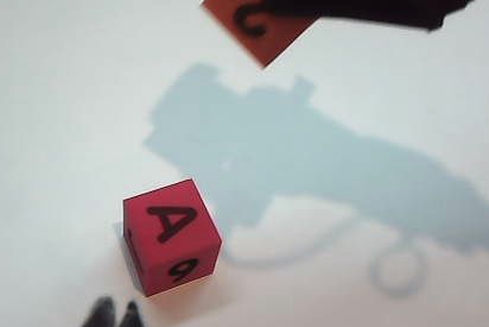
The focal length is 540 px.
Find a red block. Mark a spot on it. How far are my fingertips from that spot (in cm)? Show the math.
Where the fingertips would meet: at (118, 322), depth: about 9.5 cm
Red block: at (173, 240), depth: about 34.4 cm
Ahead = object depth - fingertip depth = 34.4 - 9.5 = 24.9 cm
Right of the fingertips: about 1.1 cm
Down from the fingertips: about 4.8 cm
Total distance = sqrt(ahead^2 + right^2 + down^2) = sqrt(24.9^2 + 1.1^2 + 4.8^2) = 25.4 cm
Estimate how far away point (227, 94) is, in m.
0.494
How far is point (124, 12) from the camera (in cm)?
55.7
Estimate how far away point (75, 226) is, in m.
0.402
